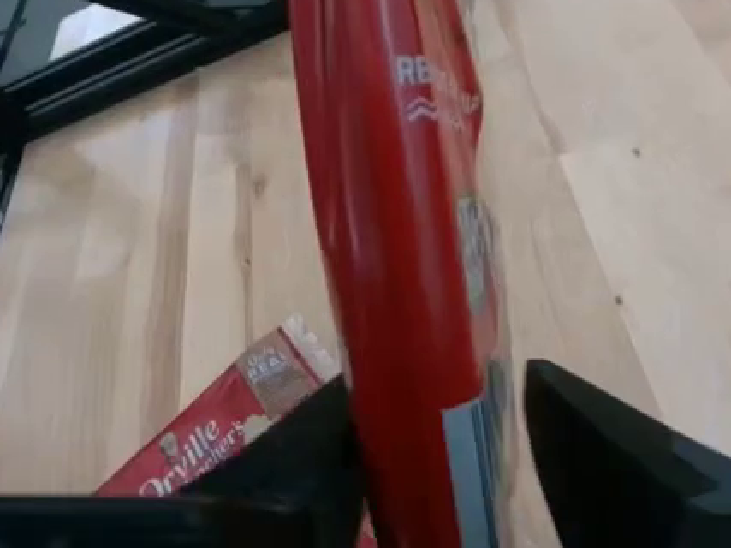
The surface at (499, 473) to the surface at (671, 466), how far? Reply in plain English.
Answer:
The real-world distance between the surface at (499, 473) and the surface at (671, 466) is approximately 0.9 inches.
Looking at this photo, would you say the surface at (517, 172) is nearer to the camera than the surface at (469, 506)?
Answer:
no
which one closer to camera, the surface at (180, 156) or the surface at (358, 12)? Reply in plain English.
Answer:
For the surface at (180, 156) versus the surface at (358, 12), closer to the camera is the surface at (358, 12).
